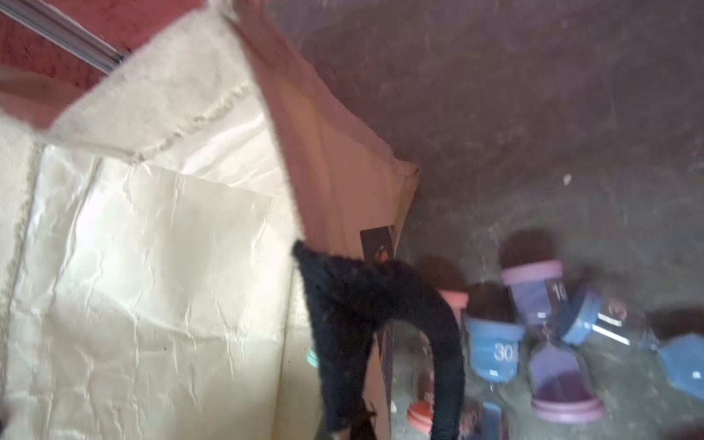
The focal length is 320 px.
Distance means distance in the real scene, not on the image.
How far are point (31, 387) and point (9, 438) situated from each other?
2.5 cm

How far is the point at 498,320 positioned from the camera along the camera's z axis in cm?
27.4

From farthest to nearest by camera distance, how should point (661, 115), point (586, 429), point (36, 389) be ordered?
point (661, 115), point (586, 429), point (36, 389)

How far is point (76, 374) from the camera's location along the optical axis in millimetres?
192

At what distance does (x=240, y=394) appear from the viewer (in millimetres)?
277

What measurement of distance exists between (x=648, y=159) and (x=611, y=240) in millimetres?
65

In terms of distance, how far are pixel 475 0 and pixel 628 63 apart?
14.9 centimetres

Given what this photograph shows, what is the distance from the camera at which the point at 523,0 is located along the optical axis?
0.322 metres

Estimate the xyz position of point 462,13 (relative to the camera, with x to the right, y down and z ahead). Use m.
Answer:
(0.112, -0.196, 0.343)

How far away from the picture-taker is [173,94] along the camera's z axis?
0.309 feet

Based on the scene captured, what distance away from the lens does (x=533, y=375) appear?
23.9cm

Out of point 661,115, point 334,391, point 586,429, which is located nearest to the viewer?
point 334,391

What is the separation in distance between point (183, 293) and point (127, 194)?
95mm

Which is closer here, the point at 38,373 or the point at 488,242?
the point at 38,373

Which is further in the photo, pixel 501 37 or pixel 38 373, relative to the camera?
pixel 501 37

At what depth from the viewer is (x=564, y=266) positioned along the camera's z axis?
0.869 ft

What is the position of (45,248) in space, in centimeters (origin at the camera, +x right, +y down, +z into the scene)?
(-17.1, 1.5, 16.9)

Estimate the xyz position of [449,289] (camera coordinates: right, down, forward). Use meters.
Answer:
(0.089, 0.061, 0.292)

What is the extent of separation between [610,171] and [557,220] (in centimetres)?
5.2

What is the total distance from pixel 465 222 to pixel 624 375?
6.13 inches

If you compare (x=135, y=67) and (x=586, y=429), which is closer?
(x=135, y=67)

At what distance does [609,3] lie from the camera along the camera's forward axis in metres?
0.292

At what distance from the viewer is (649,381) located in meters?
0.232
